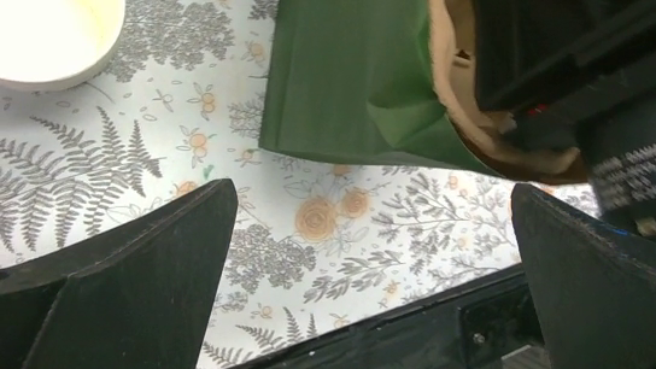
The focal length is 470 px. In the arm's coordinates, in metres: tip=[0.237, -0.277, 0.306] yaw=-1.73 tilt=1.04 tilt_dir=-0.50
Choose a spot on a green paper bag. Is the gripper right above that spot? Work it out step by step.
Green paper bag: pixel (352, 99)
Spot straight below the gripper: (204, 179)
Error right in the image ≈ 0.039 m
Error up in the image ≈ 0.045 m
Image right, in the arm's axes = (cos(yaw), sin(yaw)) = (cos(-1.73), sin(-1.73)) = (-0.159, -0.987)
Image up, in the arm's axes = (-sin(yaw), cos(yaw)) = (0.987, -0.159)
Move = error right × image right + error up × image up = 0.039 × (-0.159, -0.987) + 0.045 × (0.987, -0.159) = (0.038, -0.046) m
New position = tip + move = (0.237, -0.277) + (0.038, -0.046) = (0.275, -0.323) m
Distance to move = √(0.038² + (-0.046)²) = 0.060 m
Lined up (within 0.02 m)? 0.060 ≥ 0.02, so no
